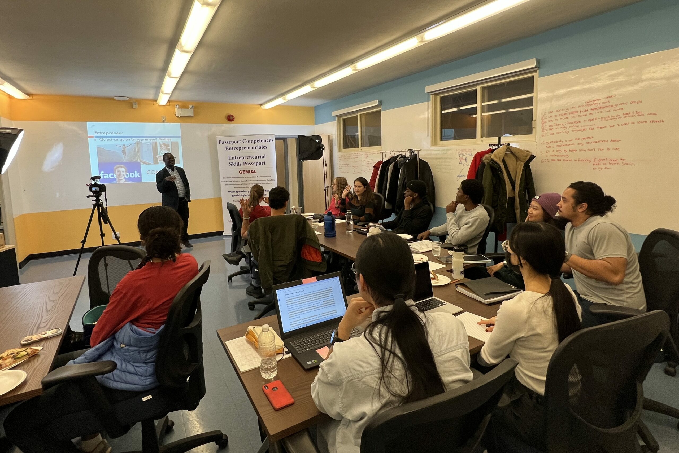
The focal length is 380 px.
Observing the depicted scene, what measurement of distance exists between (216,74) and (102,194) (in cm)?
336

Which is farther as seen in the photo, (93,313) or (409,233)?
(409,233)

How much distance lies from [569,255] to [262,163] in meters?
6.14

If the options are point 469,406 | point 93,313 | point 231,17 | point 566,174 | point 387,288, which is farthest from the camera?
point 566,174

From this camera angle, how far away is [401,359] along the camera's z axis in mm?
974

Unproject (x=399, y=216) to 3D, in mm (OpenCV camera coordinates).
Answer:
(718, -117, 4512)

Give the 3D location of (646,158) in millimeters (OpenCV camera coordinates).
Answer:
(2554, -569, 3152)

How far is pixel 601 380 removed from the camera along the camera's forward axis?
3.87 feet

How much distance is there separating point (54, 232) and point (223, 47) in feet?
15.9

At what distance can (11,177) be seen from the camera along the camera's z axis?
223 inches

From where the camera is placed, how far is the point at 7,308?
2041mm

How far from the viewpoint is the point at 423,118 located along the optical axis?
536 cm

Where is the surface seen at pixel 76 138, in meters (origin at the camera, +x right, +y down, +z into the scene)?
(-4.43, -1.48, 6.39)

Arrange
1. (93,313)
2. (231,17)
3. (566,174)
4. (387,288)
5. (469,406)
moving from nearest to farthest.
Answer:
1. (469,406)
2. (387,288)
3. (93,313)
4. (231,17)
5. (566,174)

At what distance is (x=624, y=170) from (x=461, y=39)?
1.98m

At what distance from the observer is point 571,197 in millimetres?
2285

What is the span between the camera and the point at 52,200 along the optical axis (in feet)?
20.8

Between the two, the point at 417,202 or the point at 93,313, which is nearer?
the point at 93,313

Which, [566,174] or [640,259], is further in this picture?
[566,174]

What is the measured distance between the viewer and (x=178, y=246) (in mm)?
1706

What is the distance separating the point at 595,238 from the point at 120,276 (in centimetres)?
278

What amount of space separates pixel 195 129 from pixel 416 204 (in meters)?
5.06

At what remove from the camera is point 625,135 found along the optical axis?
3260 mm
